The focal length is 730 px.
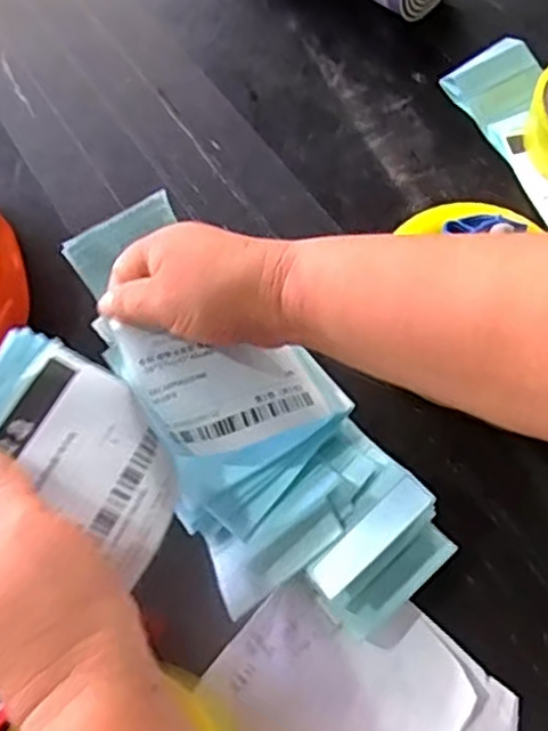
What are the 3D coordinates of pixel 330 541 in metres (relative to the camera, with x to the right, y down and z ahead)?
(0.031, 0.091, 0.402)

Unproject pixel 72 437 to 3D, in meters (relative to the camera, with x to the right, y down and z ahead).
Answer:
(-0.100, 0.034, 0.388)

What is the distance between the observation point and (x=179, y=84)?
58.1cm

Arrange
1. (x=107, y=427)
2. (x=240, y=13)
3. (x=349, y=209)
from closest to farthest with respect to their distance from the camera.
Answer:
1. (x=107, y=427)
2. (x=349, y=209)
3. (x=240, y=13)

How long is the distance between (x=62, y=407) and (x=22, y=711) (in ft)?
0.448

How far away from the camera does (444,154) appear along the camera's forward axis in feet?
1.718

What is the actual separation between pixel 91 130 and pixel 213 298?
0.286 metres

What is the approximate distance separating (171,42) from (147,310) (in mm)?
328

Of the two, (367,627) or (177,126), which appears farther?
(177,126)

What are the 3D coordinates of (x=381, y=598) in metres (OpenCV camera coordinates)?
(0.059, 0.123, 0.410)

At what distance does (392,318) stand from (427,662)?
193mm

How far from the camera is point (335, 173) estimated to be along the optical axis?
0.529m

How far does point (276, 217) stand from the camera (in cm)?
52.3

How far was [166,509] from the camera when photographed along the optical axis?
0.395m

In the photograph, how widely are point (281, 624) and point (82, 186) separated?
13.31 inches

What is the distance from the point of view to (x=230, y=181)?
0.540m

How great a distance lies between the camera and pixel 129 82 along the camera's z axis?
590 millimetres

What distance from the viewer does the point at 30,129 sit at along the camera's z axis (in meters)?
0.583

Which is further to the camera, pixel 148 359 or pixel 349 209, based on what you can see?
pixel 349 209

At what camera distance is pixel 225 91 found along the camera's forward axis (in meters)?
0.570

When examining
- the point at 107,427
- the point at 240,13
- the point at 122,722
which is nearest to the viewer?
the point at 122,722

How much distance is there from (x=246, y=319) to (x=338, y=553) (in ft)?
0.430

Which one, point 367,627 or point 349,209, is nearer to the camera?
point 367,627
